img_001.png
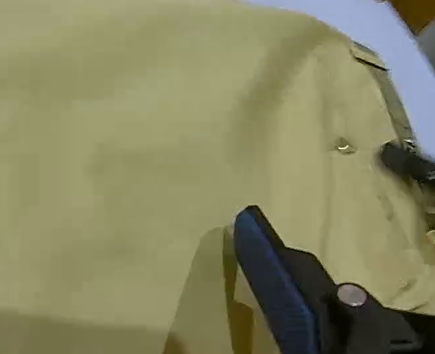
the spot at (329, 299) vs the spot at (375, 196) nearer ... the spot at (329, 299)
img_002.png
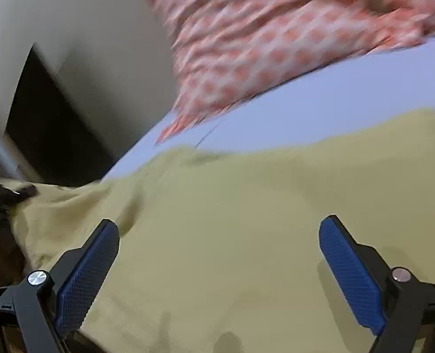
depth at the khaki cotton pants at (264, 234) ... 18cm
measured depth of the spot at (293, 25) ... 37cm
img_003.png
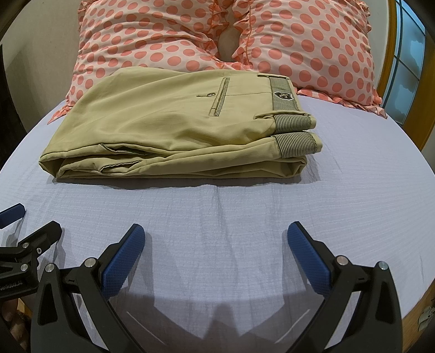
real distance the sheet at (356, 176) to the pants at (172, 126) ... 20cm
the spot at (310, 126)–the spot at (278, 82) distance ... 12cm
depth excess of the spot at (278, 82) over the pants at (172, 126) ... 7cm
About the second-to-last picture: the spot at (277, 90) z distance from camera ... 40cm
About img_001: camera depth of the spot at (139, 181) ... 13cm
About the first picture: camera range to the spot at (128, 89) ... 14cm
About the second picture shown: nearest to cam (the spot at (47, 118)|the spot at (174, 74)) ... the spot at (174, 74)
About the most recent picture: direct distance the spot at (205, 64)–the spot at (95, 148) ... 30cm
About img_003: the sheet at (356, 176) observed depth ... 14cm
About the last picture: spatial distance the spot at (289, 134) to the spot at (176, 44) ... 35cm
